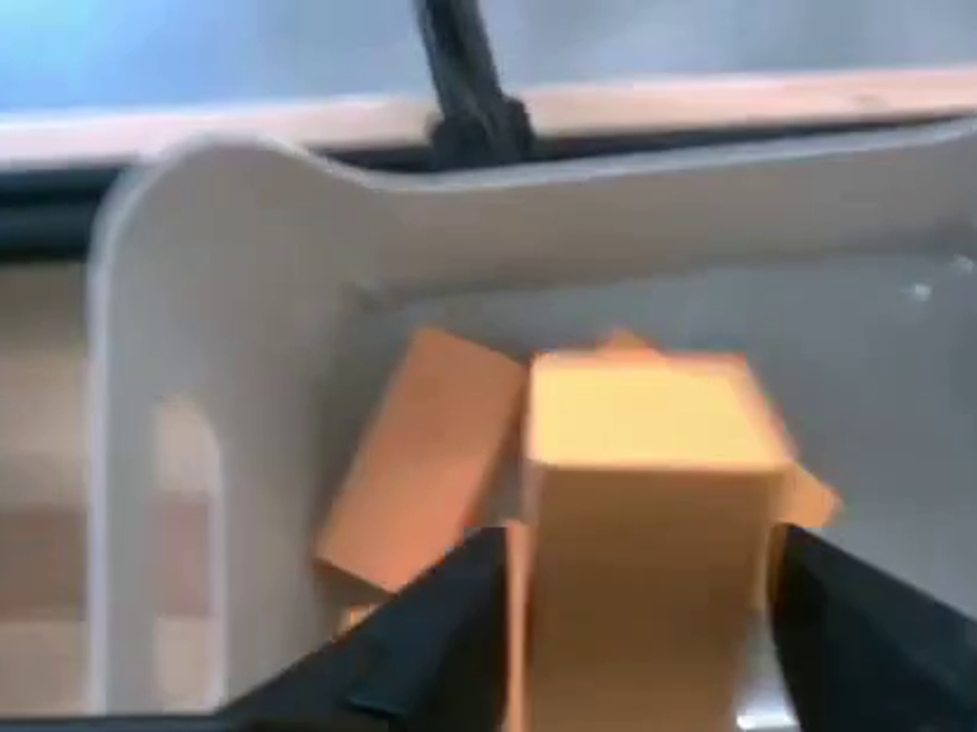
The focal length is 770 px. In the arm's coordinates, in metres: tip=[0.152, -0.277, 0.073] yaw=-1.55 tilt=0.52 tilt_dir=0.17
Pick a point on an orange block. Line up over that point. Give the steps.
Orange block: pixel (643, 566)
Spot straight below the gripper: (645, 556)
Error right in the image ≈ -0.001 m
Error up in the image ≈ -0.001 m
Image right, in the arm's axes = (cos(yaw), sin(yaw)) = (cos(-1.55), sin(-1.55)) = (0.021, -1.000)
Image up, in the arm's axes = (-sin(yaw), cos(yaw)) = (1.000, 0.021)
Move = error right × image right + error up × image up = -0.001 × (0.021, -1.000) + (-0.001) × (1.000, 0.021) = (-0.001, 0.001) m
Target = tip + move = (0.152, -0.277) + (-0.001, 0.001) = (0.151, -0.276) m
Distance to move = √((-0.001)² + 0.001²) = 0.001 m
Lined up already (within 0.02 m)? 0.001 < 0.02, so yes
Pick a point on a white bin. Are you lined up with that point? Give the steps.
White bin: pixel (276, 213)
Spot straight below the gripper: (645, 556)
Error right in the image ≈ -0.072 m
Error up in the image ≈ 0.066 m
Image right, in the arm's axes = (cos(yaw), sin(yaw)) = (cos(-1.55), sin(-1.55)) = (0.021, -1.000)
Image up, in the arm's axes = (-sin(yaw), cos(yaw)) = (1.000, 0.021)
Move = error right × image right + error up × image up = -0.072 × (0.021, -1.000) + 0.066 × (1.000, 0.021) = (0.064, 0.073) m
Target = tip + move = (0.152, -0.277) + (0.064, 0.073) = (0.216, -0.204) m
Distance to move = √(0.064² + 0.073²) = 0.097 m
Lined up (within 0.02 m)? 0.097 ≥ 0.02, so no
